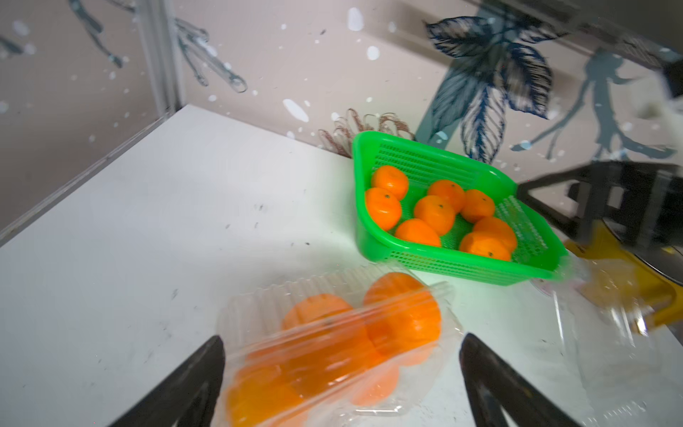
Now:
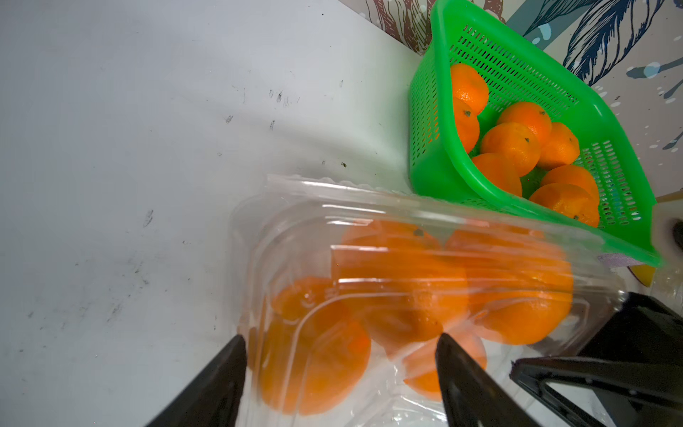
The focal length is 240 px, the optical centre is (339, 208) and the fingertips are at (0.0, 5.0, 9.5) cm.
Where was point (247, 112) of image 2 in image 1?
[239, 220]
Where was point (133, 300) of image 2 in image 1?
[161, 348]
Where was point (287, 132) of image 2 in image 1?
[267, 229]
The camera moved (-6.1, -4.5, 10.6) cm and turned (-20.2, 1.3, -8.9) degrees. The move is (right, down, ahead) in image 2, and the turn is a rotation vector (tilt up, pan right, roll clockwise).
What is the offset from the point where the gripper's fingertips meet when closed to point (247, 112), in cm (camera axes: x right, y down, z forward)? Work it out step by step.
Match in image 1: (239, 220)
Lens distortion: small
With the camera's turn undone = (239, 220) rotated by (20.2, -1.3, 8.9) degrees = (233, 115)
Shift in x = 233 − 247 = -14 px
Pixels from centre = 233 − 339 = -106 px
Depth = (focal length × move right − pixels from centre × move ahead) / shift = (240 × (-6.1) − (-106) × 10.6) / (-14) = (-1464 − (-1123.6)) / (-14) = -340.4 / (-14) = 24.3 cm
Right of the camera ≈ -9.3 cm
Down from the camera ≈ -9.1 cm
Offset = (right, down, depth) − fingertips = (-9.3, -9.1, 24.3) − (0.0, 5.0, 9.5) = (-9.3, -14.1, 14.8) cm
Between the fingers? no
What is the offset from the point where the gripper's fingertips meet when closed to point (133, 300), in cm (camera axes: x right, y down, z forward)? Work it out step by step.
Match in image 1: (161, 348)
Lens distortion: small, but non-square pixels can throw off triangulation
Estimated depth ≈ 16.1 cm
Right of the camera ≈ -13.9 cm
Down from the camera ≈ 5.8 cm
Offset = (right, down, depth) − fingertips = (-13.9, 5.8, 16.1) − (0.0, 5.0, 9.5) = (-13.9, 0.8, 6.6) cm
Between the fingers? no
